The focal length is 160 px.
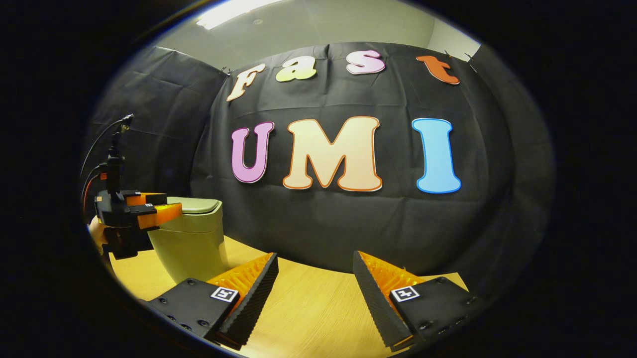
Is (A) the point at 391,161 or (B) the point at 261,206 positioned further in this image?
(B) the point at 261,206

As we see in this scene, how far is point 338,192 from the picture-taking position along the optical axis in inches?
20.85

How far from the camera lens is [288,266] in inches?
20.77

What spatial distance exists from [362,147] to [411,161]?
0.170 metres

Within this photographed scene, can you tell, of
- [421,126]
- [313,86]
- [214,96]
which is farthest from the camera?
[214,96]

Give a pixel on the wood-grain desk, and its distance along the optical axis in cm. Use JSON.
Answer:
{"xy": [308, 318], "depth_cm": 27.0}

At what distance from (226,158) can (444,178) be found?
94.0 cm

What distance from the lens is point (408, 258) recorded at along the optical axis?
459 millimetres

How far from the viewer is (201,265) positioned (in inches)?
10.62

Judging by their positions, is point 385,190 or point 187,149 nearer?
point 385,190

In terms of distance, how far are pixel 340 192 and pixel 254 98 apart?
0.725m

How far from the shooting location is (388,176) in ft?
1.548

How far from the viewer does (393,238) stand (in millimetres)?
475

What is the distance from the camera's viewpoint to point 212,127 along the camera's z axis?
2.522 feet

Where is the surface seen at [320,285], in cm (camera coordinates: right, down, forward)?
(1.5, 31.2, 43.2)

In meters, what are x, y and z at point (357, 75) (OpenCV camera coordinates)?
(0.177, -0.577, 0.500)

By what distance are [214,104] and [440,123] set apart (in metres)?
1.228

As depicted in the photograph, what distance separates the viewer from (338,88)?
53.0 centimetres
